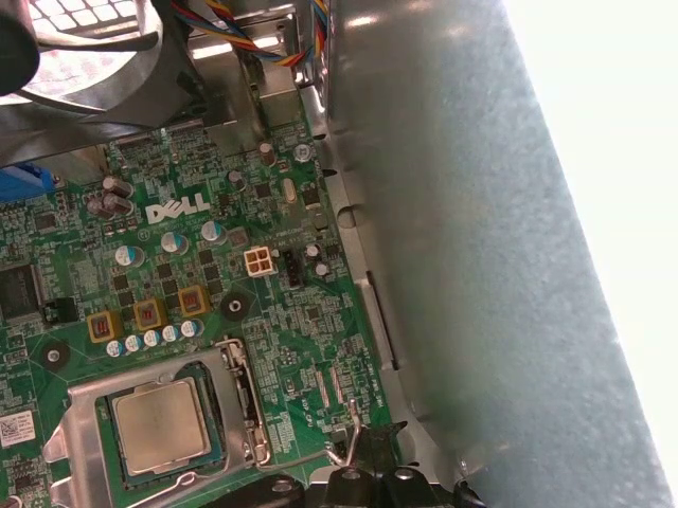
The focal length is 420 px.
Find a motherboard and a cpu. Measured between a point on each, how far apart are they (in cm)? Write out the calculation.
Motherboard: at (181, 275), depth ~ 17.3 cm
Cpu: at (161, 427), depth ~ 16.1 cm
Difference across the image ~ 5.8 cm
Depth difference = 17.3 - 16.1 = 1.2 cm
Total distance = sqrt(difference across the image**2 + depth difference**2) = sqrt(5.8**2 + 1.2**2) = 5.9 cm
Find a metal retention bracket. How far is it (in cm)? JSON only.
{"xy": [85, 433], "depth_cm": 15.6}
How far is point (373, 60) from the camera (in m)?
0.090
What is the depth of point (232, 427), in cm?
16.6
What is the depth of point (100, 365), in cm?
16.8
